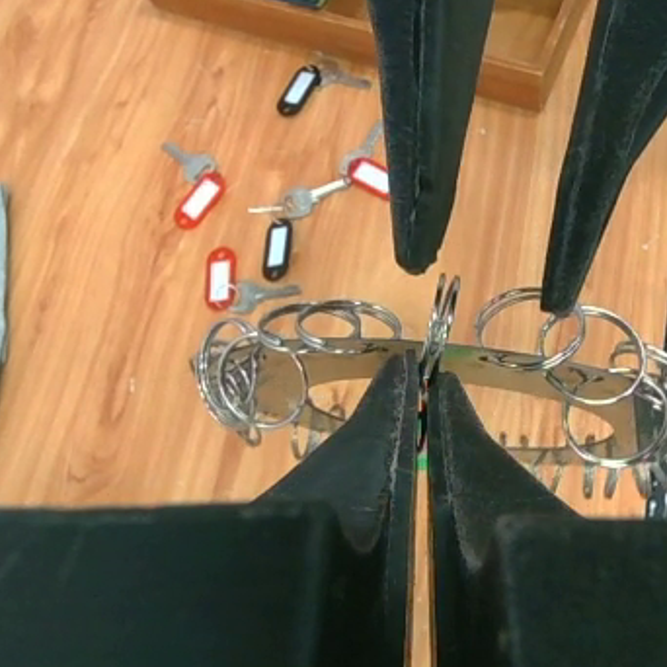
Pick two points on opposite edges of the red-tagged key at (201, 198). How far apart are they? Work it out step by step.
Physical size ≈ 4.8 cm
Edge pixels: (180, 227), (219, 175)
Size in the image = sqrt((219 - 180)^2 + (227 - 175)^2) = 65 px
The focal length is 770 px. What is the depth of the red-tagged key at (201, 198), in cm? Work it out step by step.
Distance = focal length * physical size / size in the image = 770 * 4.8 / 65 = 56.9 cm
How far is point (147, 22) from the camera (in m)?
0.646
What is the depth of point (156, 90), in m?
0.619
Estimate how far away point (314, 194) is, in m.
0.562
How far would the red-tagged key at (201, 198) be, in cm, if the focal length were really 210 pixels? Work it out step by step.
Distance = focal length * physical size / size in the image = 210 * 4.8 / 65 = 15.5 cm
